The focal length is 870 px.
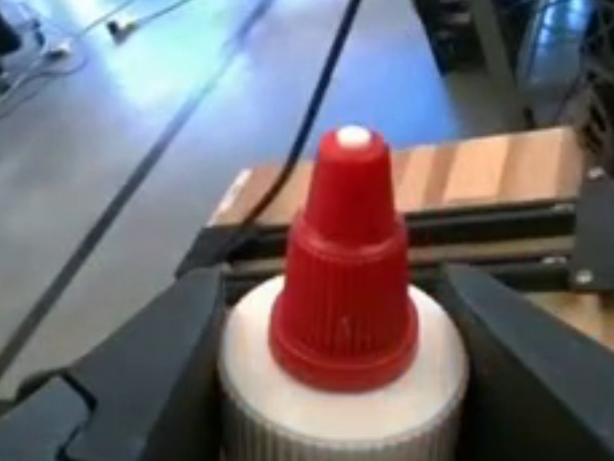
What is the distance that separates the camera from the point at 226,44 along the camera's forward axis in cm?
348.0

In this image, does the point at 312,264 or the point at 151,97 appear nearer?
the point at 312,264

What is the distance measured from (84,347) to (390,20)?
1614mm

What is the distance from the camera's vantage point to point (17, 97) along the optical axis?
3931 mm

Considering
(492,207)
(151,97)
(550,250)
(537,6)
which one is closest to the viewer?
(550,250)

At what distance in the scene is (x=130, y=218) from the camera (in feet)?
8.689

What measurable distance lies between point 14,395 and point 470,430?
222.8 centimetres

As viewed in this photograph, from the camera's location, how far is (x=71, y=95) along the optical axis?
146.12 inches

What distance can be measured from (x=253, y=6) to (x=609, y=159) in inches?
132.35

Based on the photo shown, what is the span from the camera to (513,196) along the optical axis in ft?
2.167

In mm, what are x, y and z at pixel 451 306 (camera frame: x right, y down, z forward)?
(16, 8, 100)

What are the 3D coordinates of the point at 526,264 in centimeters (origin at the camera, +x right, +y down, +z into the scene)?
(14.4, 2.1, 58.4)

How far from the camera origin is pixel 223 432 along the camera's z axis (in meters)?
0.093

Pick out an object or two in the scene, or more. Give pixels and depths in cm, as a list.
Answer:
- white collar (341,435): 8.5 cm
- red-nozzled bottle (341,373): 8.7 cm

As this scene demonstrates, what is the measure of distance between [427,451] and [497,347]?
1.2 cm

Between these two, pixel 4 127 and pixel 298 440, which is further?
pixel 4 127

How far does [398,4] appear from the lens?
3.164m

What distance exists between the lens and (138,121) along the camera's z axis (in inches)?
126.37
